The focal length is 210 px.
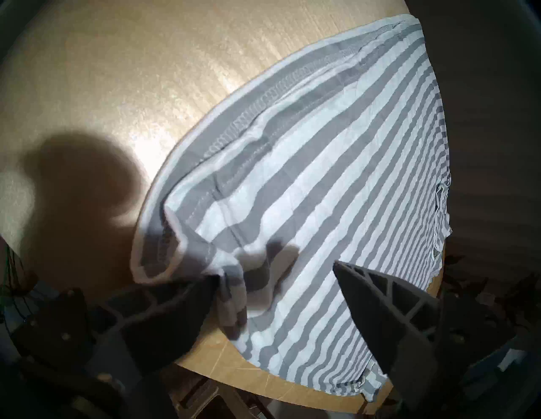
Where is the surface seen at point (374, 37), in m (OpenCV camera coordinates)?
(0.116, -0.184, 0.186)

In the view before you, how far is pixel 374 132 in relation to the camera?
7.74 inches

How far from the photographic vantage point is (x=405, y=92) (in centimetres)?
24.4

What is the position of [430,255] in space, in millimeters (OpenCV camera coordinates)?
(406, 116, 458)

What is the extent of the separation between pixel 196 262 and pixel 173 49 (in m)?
0.10

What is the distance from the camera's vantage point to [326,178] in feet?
0.51

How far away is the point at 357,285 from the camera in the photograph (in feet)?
0.29

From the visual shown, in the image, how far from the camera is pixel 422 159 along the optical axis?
31.3cm

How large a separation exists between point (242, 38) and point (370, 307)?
14.8cm

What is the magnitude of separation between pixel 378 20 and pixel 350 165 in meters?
0.19

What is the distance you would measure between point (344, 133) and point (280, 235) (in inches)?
4.00

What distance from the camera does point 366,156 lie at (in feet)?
0.63

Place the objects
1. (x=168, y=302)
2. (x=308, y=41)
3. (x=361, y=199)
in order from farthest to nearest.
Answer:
(x=361, y=199) → (x=308, y=41) → (x=168, y=302)

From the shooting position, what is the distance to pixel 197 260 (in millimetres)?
87

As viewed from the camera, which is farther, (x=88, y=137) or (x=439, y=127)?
(x=439, y=127)

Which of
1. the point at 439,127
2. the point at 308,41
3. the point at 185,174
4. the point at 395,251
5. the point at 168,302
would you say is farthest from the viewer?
the point at 439,127

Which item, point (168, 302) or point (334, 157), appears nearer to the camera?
point (168, 302)

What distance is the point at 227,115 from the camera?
0.10 meters

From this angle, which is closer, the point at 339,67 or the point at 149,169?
the point at 149,169

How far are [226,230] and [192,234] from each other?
21 mm

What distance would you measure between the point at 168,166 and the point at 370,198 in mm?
193

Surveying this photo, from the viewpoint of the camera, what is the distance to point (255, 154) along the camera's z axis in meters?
0.12

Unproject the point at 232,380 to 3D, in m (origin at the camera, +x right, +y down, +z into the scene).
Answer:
(-0.024, 0.120, 0.128)
